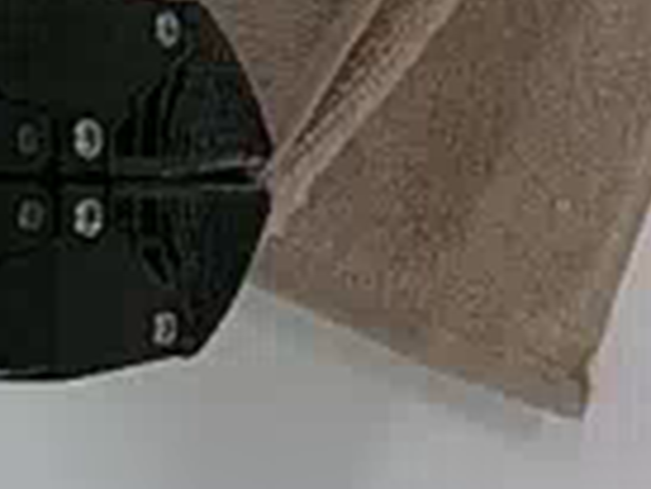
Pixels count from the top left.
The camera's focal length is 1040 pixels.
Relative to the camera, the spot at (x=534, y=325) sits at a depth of 12.3 inches.
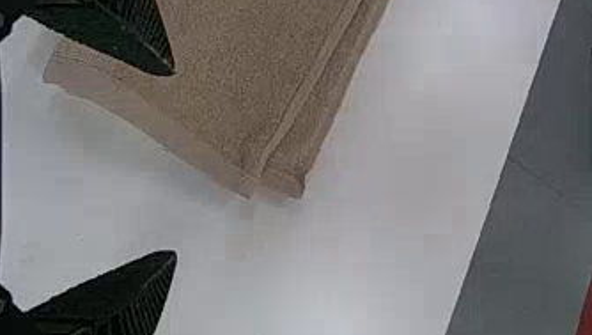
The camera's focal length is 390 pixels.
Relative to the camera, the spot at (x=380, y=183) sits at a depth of 12.3 inches.
